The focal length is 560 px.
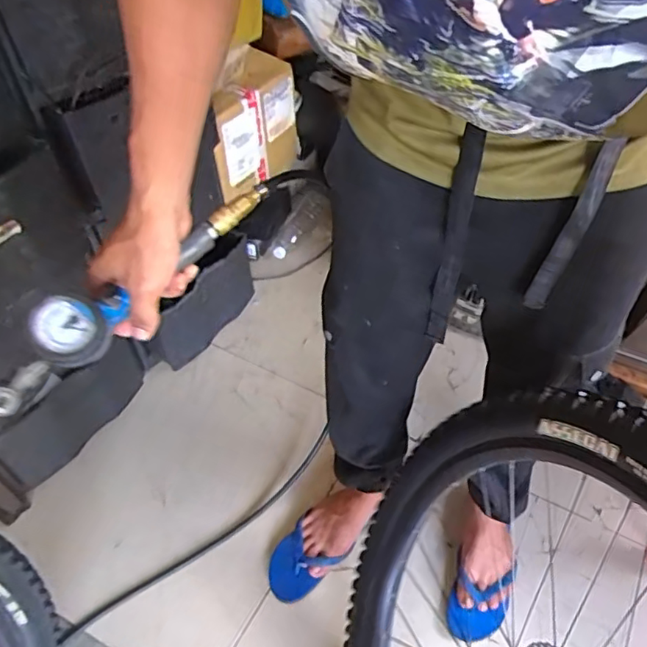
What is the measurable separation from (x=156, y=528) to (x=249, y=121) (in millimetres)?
847

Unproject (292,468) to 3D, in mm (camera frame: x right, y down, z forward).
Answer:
(-57, 293, 1121)

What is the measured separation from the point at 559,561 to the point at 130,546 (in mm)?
793

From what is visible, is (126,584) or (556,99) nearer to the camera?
(556,99)

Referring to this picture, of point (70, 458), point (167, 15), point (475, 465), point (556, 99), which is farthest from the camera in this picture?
point (70, 458)

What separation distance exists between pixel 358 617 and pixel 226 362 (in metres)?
0.651

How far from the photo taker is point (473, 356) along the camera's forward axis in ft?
4.146

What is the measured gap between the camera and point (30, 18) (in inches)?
31.33

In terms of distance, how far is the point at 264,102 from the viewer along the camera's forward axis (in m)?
1.260

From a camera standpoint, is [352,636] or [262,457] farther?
[262,457]

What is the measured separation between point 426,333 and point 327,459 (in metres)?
0.501

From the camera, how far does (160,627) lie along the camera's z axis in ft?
3.087

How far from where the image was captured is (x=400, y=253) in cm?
59.3

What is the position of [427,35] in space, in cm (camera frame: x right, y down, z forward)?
(5.2, -13.9, 27.7)

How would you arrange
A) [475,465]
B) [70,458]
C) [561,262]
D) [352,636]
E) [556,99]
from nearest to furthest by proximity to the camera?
[556,99], [561,262], [475,465], [352,636], [70,458]

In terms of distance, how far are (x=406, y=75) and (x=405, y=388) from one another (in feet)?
1.778

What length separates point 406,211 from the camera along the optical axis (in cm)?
56.1

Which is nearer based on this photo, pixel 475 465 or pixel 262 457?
pixel 475 465

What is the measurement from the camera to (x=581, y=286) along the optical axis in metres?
0.565

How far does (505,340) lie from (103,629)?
2.616 feet

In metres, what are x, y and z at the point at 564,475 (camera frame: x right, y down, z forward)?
(0.484, 0.305, 1.056)

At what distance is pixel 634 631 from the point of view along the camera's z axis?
0.879m

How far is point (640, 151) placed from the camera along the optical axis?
1.522ft
